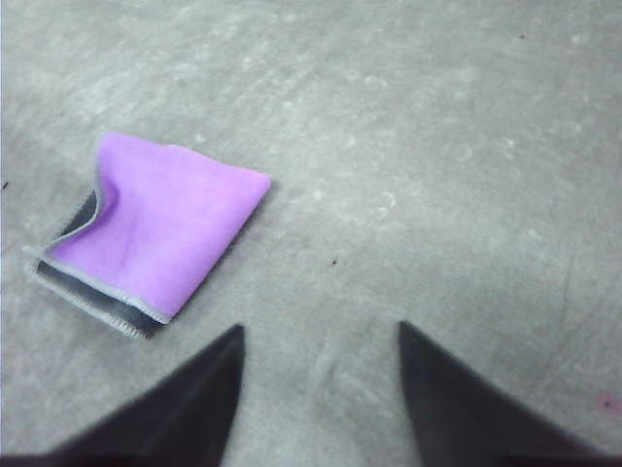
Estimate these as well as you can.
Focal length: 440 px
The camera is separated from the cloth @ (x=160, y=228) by 31.2 centimetres.
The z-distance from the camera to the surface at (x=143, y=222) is 31.7 centimetres.
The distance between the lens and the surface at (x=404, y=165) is 30.8 centimetres.
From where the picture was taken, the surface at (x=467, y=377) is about 9.2 centimetres away.
